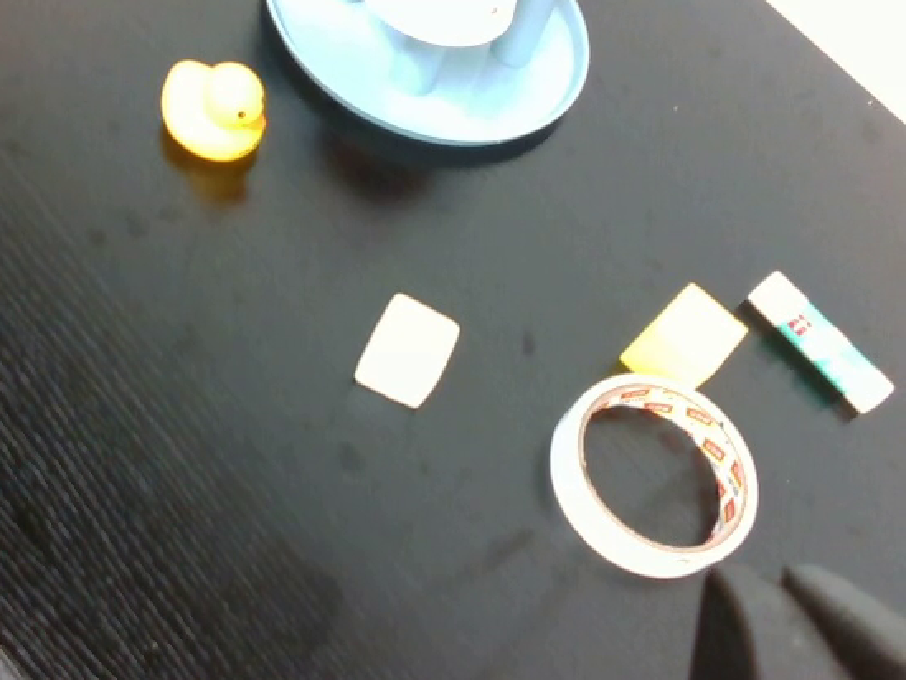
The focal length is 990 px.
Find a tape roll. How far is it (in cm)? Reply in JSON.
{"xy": [672, 401], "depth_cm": 49.7}
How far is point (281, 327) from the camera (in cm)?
47.2
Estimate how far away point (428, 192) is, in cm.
53.7
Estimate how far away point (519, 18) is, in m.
0.563
